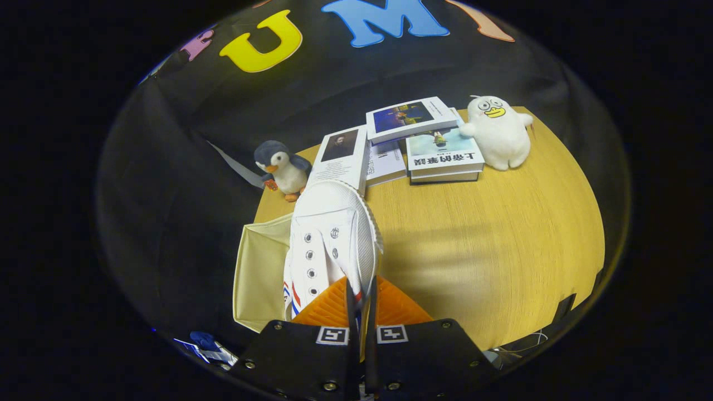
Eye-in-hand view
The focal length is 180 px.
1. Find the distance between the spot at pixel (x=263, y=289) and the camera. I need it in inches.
14.0
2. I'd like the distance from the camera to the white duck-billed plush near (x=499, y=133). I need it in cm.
27.6
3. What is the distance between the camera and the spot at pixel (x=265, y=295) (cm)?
35.3
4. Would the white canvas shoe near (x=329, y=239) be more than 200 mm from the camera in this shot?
Nope
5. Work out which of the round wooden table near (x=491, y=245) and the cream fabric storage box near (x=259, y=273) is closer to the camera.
round wooden table
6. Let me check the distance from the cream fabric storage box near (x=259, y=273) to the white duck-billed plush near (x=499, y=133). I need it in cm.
65.4
